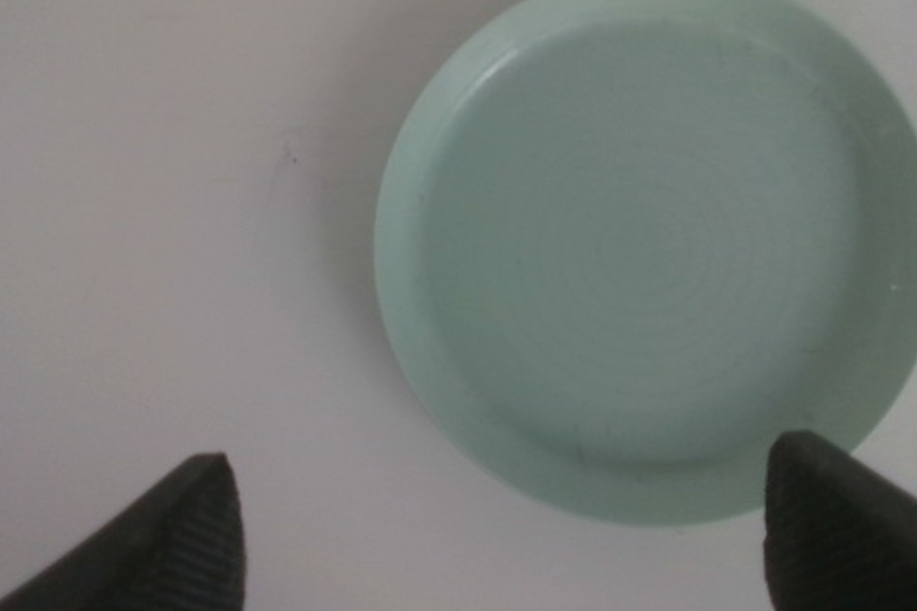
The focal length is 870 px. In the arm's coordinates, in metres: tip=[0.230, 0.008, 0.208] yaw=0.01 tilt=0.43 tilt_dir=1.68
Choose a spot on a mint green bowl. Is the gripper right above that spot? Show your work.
Mint green bowl: pixel (658, 223)
Going straight down, the gripper lands at: (523, 395)
Gap right in the image ~ 0.048 m
Gap up in the image ~ 0.056 m
Image right, in the arm's axes = (cos(yaw), sin(yaw)) = (cos(0.01), sin(0.01)) = (1.000, 0.010)
Image up, in the arm's axes = (-sin(yaw), cos(yaw)) = (-0.010, 1.000)
Move = gap right * image right + gap up * image up = 0.048 * (1.000, 0.010) + 0.056 * (-0.010, 1.000) = (0.047, 0.056) m
Target = tip + move = (0.230, 0.008) + (0.047, 0.056) = (0.277, 0.064) m
Length of the move = sqrt(0.047**2 + 0.056**2) = 0.073 m
Lined up (within 0.02 m)? 0.073 >= 0.02, so no
